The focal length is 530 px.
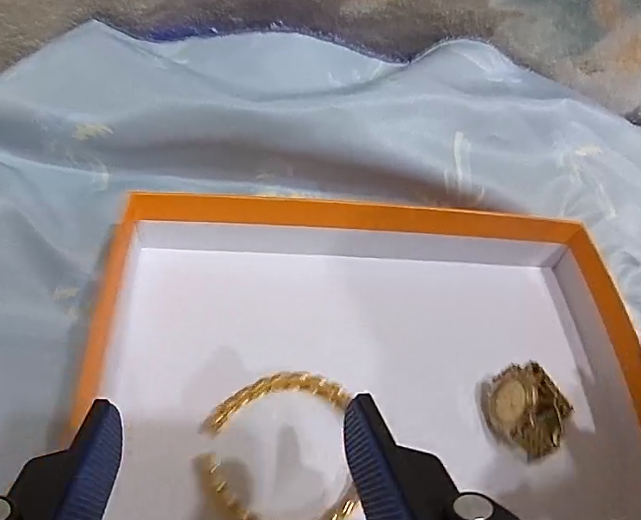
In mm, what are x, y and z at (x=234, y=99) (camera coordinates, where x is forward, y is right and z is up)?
(226, -37, 72)

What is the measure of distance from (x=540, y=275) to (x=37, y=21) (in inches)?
11.66

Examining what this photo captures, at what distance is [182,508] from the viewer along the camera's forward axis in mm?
149

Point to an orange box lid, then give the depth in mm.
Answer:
(618, 317), 203 mm

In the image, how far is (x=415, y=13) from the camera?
279mm

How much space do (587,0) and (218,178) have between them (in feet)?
0.83

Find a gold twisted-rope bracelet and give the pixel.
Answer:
(277, 455)

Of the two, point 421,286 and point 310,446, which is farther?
point 421,286

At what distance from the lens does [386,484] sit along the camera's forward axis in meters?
0.09

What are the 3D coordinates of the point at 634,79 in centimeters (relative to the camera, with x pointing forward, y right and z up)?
(32.1, 23.4, 12.9)

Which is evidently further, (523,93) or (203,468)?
(523,93)

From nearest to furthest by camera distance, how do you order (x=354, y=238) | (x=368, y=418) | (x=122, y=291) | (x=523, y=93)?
(x=368, y=418), (x=122, y=291), (x=354, y=238), (x=523, y=93)

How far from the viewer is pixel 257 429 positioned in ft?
0.57

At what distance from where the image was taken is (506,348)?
0.21 meters

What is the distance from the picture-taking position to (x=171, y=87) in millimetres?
230

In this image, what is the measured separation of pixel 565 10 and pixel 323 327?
250mm

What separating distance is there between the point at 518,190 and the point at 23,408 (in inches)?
9.24

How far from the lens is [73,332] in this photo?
0.613ft

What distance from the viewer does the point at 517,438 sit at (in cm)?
18.1

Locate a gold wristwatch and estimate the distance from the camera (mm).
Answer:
[526, 409], 183 mm
